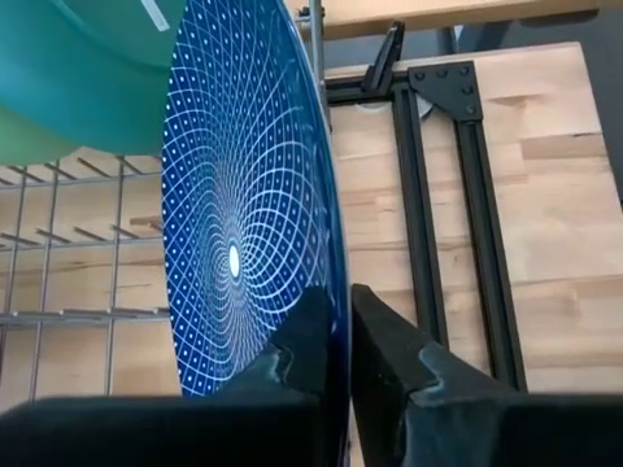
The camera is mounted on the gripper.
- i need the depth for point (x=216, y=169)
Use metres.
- 0.186 m
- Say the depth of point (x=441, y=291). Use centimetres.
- 35.9 cm
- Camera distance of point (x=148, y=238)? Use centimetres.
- 39.3 cm
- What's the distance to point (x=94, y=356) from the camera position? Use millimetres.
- 376 mm
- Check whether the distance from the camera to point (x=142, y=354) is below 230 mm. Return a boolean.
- False
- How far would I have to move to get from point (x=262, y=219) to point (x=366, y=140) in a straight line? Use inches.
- 10.7 in
